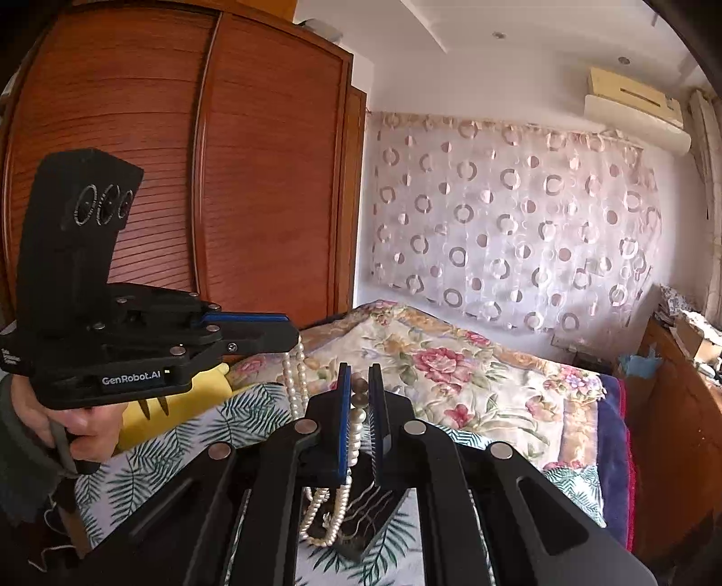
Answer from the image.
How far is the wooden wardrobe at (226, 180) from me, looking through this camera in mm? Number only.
808
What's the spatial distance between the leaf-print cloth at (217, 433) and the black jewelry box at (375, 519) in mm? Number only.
292
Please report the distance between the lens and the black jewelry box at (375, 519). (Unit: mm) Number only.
257
